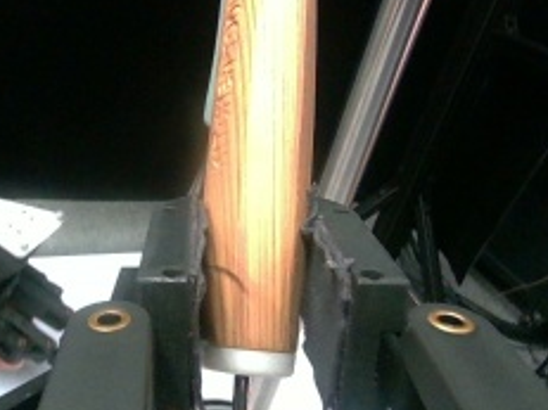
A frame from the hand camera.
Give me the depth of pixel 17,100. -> 114.9 cm or so.
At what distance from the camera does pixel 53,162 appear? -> Roughly 128.5 cm.
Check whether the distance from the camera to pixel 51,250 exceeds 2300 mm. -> No
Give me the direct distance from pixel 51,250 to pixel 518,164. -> Somewhere around 120.6 cm.
